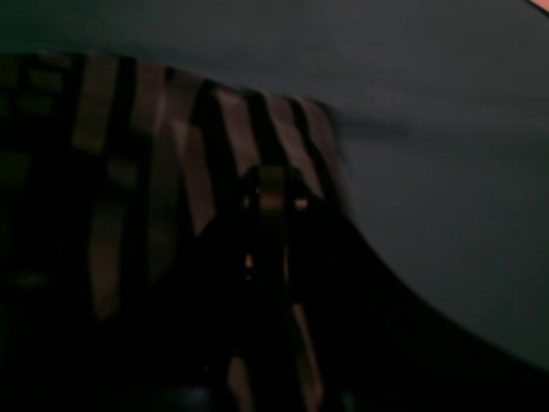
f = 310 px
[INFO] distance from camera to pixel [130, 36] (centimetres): 25.2
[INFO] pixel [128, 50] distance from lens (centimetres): 25.0
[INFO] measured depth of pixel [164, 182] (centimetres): 21.1
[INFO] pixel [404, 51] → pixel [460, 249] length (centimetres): 15.6
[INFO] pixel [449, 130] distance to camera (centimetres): 23.2
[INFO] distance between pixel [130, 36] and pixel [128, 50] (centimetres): 1.2
